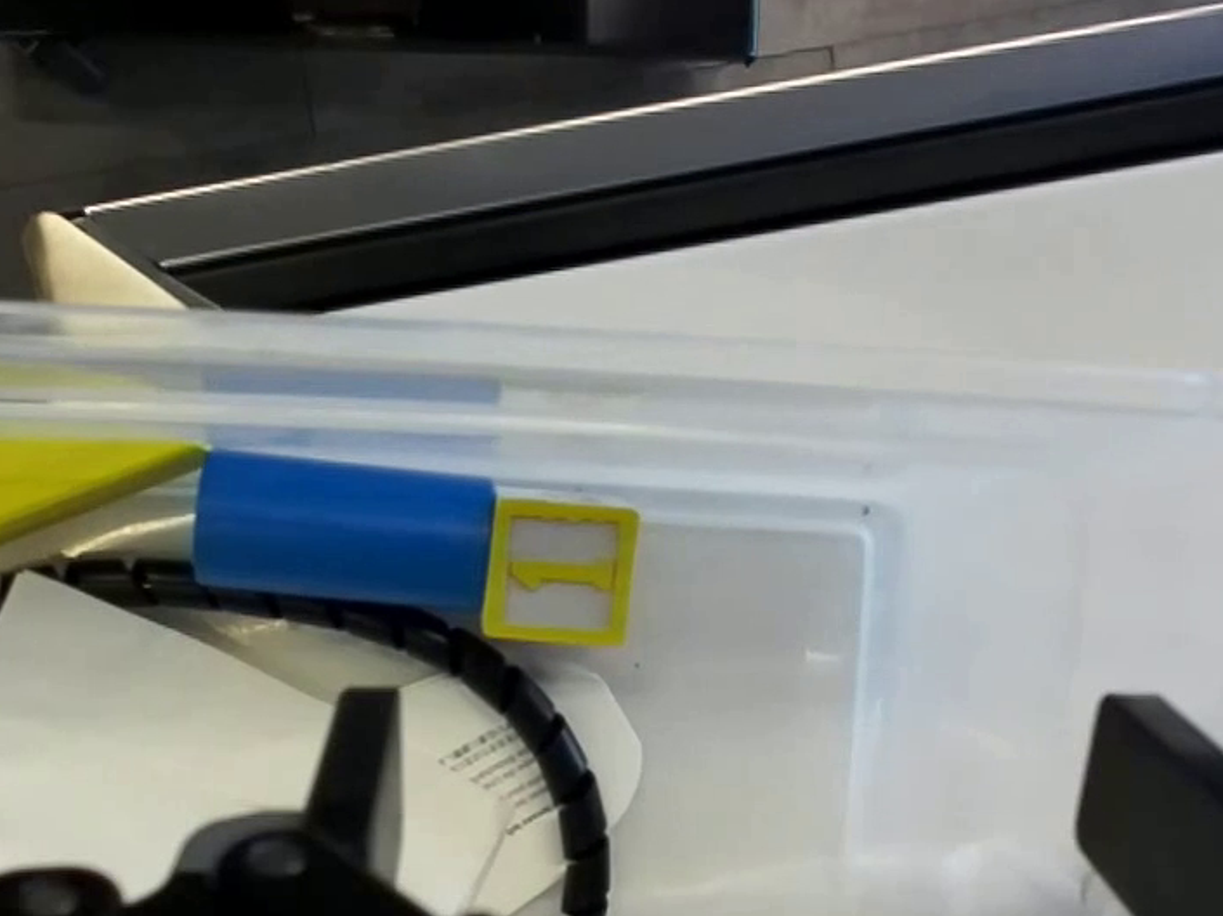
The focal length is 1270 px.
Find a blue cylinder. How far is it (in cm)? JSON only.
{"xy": [340, 531], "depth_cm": 25.9}
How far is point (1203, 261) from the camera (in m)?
0.294
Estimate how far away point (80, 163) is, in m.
1.091
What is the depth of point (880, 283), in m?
0.291
